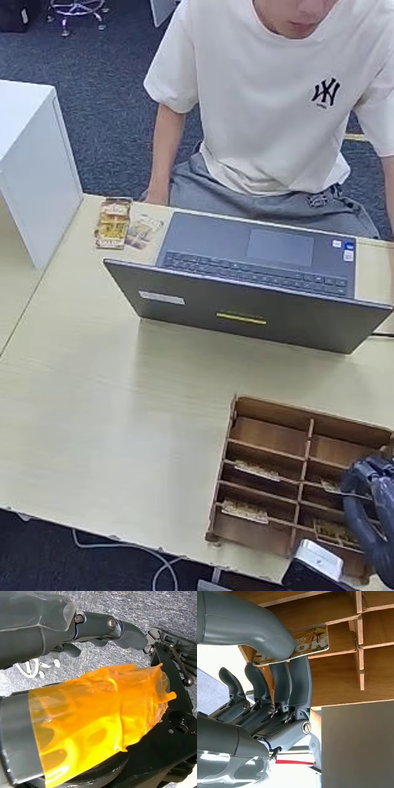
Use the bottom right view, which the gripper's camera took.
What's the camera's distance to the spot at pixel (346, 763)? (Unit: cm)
25.4cm
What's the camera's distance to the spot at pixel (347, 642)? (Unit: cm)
15.2cm
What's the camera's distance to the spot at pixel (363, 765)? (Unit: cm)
24.6cm
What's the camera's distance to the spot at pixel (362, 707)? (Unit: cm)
30.8cm
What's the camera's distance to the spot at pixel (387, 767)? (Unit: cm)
23.5cm
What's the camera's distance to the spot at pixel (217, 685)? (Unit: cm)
194.7cm
